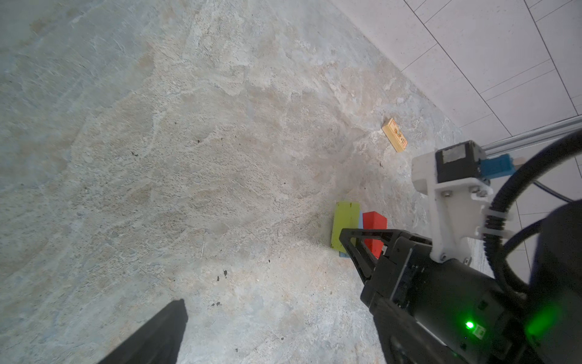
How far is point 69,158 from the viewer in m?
0.163

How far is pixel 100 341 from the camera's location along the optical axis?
0.151 m

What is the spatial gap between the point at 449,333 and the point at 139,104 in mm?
310

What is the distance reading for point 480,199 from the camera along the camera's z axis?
0.159 meters

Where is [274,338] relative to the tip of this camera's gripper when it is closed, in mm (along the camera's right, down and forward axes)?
(-6, 93, 122)

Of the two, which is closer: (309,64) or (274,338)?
(274,338)

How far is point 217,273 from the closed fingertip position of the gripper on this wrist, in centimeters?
12.5

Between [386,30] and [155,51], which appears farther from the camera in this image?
[386,30]

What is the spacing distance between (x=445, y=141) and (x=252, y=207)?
1.958 ft

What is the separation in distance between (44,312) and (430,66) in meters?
0.761

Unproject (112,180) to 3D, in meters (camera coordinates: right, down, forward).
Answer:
(-0.144, -0.011, 0.174)

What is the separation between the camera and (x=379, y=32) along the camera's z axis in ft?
1.538

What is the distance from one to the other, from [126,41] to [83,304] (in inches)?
8.79

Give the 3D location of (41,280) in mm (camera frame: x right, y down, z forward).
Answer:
(-169, 57, 142)

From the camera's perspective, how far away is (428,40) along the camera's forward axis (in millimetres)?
467

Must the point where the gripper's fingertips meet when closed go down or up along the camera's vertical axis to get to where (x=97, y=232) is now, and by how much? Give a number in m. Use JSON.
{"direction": "up", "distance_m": 0.023}

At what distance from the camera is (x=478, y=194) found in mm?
159

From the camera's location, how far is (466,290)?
5.47 inches

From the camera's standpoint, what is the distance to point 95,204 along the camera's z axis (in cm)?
16.5

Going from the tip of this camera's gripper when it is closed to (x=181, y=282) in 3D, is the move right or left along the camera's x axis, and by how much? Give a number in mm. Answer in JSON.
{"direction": "left", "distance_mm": 89}

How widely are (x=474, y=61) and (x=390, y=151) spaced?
34.1 centimetres

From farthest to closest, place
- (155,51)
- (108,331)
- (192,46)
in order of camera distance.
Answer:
(192,46) > (155,51) > (108,331)

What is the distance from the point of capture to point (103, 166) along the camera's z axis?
173 mm

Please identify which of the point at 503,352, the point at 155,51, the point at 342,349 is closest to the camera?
the point at 503,352

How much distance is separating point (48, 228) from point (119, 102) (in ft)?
0.365

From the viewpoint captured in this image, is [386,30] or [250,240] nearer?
[250,240]

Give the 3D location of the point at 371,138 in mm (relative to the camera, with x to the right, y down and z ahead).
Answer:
(169, -96, 380)
